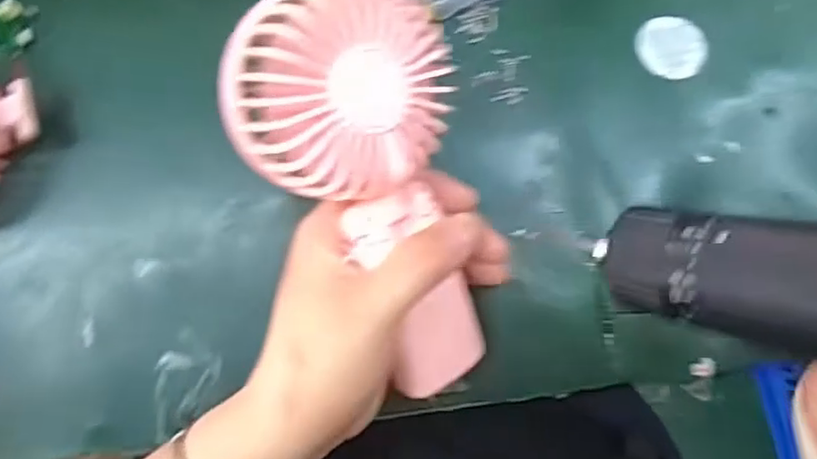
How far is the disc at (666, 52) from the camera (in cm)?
32.9
